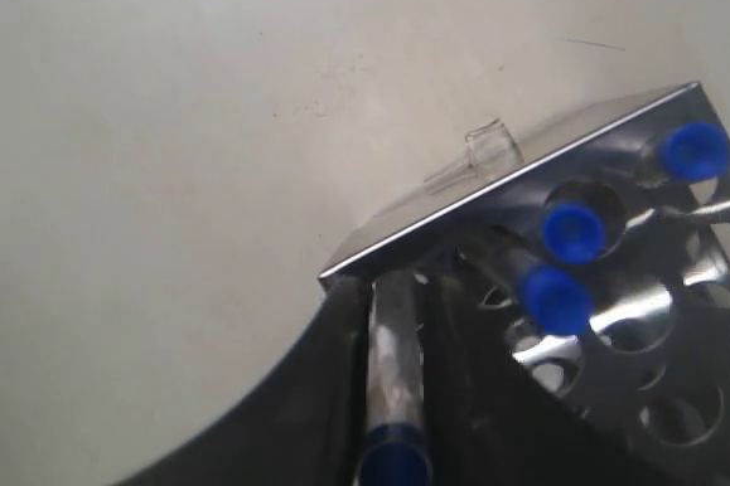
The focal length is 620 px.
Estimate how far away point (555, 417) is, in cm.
7.3
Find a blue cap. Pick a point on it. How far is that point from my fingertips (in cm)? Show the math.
Where the fingertips would meet: pixel (398, 323), depth ~ 12.0 cm
Blue cap: pixel (696, 152), depth ~ 12.7 cm
Forward = object depth - fingertip depth = 12.7 - 12.0 = 0.7 cm
Right of the fingertips ~ 6.0 cm
Down from the fingertips ~ -3.3 cm
Distance = sqrt(forward**2 + right**2 + down**2) = sqrt(0.7**2 + 6.0**2 + (-3.3)**2) = 6.9 cm
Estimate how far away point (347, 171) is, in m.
0.25
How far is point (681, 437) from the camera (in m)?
0.16
